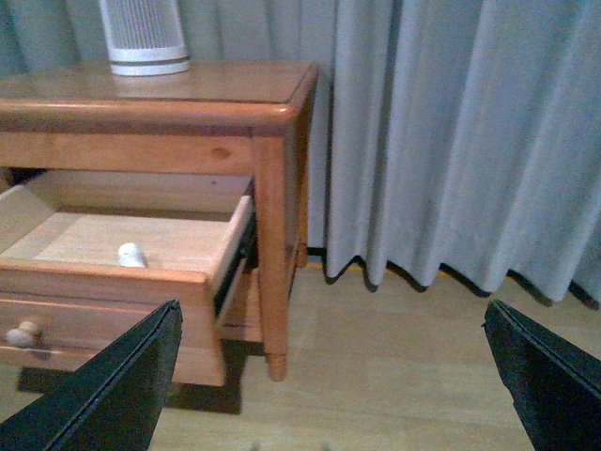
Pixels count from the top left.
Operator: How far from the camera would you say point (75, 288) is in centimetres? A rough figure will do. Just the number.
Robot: 32
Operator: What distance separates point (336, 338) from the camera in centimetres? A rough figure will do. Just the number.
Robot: 79
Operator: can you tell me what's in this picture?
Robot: a brown wooden cabinet with its lower drawer pulled open and a small white object inside, next to a long grey-blue curtain, with black gripper fingers at the edges.
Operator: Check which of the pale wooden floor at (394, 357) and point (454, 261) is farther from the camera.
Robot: point (454, 261)
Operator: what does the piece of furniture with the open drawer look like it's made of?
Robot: brown wood
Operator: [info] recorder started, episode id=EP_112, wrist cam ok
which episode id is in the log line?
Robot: EP_112
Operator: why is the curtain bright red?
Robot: it isn't, it's grey-blue
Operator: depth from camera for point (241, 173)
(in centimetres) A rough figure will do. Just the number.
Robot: 48
